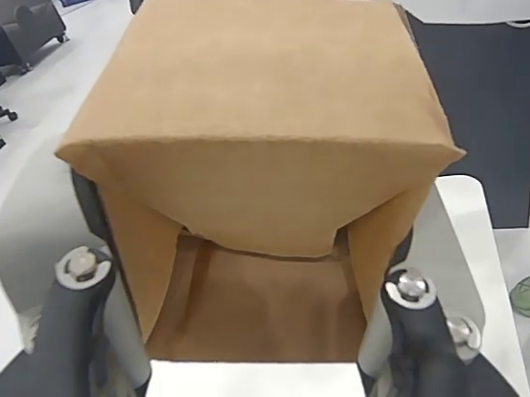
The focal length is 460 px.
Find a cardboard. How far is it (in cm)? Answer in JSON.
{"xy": [264, 144], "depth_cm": 9.1}
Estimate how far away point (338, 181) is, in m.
0.099
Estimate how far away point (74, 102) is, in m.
3.132
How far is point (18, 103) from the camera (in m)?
3.479
